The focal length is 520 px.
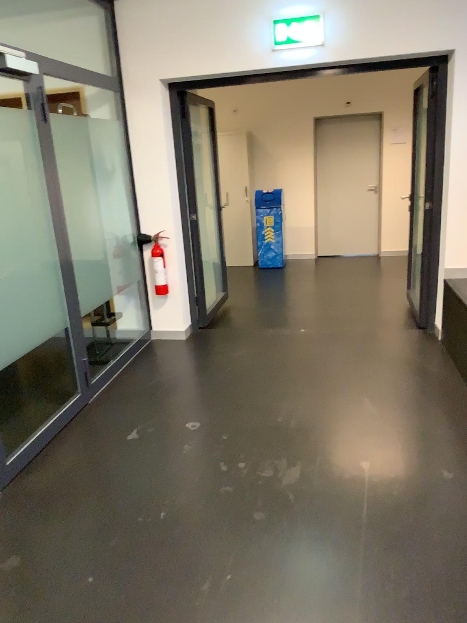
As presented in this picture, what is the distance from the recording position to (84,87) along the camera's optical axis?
398 cm

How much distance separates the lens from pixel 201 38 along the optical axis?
12.2 ft

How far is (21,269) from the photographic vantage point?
8.78 feet

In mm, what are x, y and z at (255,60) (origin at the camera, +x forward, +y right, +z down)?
(3654, 157, -1781)

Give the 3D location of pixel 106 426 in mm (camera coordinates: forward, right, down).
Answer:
(3045, -743, 673)

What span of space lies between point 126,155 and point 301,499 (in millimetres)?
2941

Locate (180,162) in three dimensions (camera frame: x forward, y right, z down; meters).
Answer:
(4.14, -0.43, -1.19)

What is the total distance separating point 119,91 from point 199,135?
3.37 ft

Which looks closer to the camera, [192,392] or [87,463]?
[87,463]

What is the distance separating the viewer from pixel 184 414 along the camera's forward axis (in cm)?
313

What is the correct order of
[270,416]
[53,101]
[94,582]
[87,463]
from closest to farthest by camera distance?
[94,582]
[87,463]
[270,416]
[53,101]

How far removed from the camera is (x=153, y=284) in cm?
435

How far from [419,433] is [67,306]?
212 cm

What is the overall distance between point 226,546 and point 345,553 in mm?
457

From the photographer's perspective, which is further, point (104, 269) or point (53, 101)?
point (104, 269)

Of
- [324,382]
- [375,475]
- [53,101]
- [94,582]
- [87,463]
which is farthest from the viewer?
[53,101]

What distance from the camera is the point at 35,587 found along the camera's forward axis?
1902mm

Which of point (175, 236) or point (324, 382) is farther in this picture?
point (175, 236)

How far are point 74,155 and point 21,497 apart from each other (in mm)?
2514

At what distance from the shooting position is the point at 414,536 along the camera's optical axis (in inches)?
79.4

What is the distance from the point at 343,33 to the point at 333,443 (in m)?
2.72

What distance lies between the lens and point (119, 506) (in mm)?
2307

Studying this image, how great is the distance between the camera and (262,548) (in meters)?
2.01
